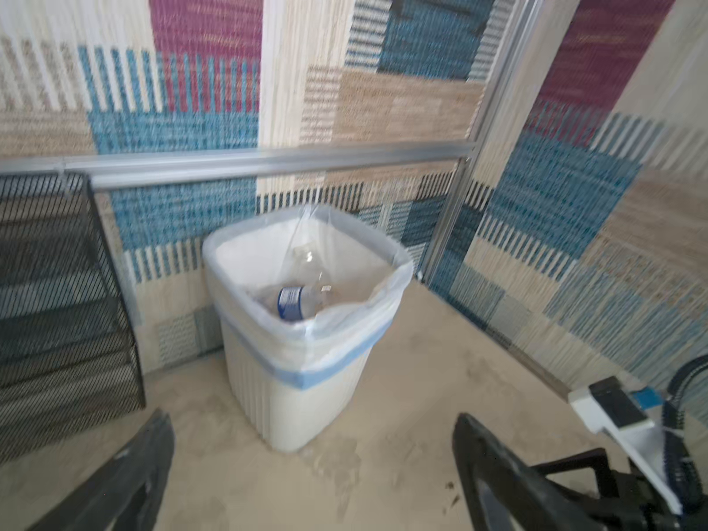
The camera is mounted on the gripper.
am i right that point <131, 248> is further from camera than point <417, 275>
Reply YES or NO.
NO
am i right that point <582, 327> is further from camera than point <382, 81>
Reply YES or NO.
YES
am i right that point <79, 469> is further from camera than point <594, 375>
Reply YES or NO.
NO
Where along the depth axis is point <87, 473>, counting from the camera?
0.388 metres
